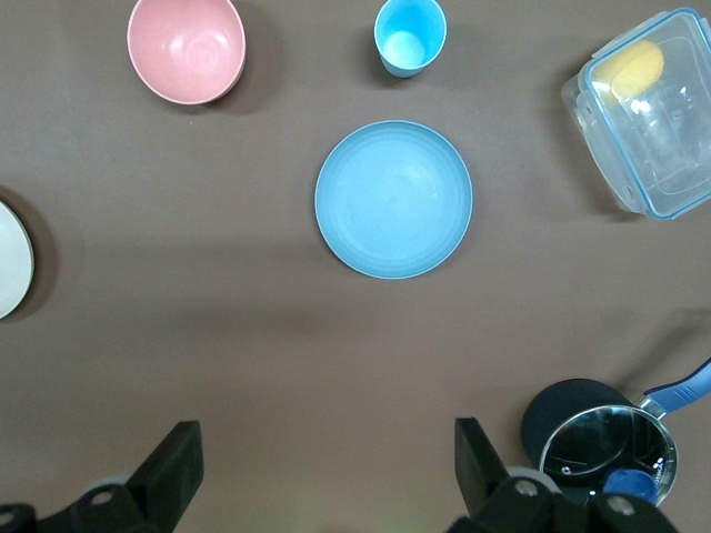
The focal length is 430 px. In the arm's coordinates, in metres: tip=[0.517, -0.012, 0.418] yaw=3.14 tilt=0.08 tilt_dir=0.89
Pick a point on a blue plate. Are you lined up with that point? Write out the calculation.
Blue plate: pixel (393, 185)
Going straight down, the gripper lands at: (362, 258)
Offset right in the picture ~ 0.042 m
Offset up in the picture ~ 0.094 m
Picture right, in the arm's axes = (cos(yaw), sin(yaw)) = (cos(3.14), sin(3.14)) = (-1.000, 0.002)
Picture up, in the arm's axes = (-sin(yaw), cos(yaw)) = (-0.002, -1.000)
Move = offset right * picture right + offset up * picture up = 0.042 * (-1.000, 0.002) + 0.094 * (-0.002, -1.000) = (-0.042, -0.094) m
New position = tip + move = (0.517, -0.012) + (-0.042, -0.094) = (0.475, -0.106) m
Distance to move = sqrt((-0.042)**2 + (-0.094)**2) = 0.103 m
Lined up (within 0.02 m)? 0.103 >= 0.02, so no
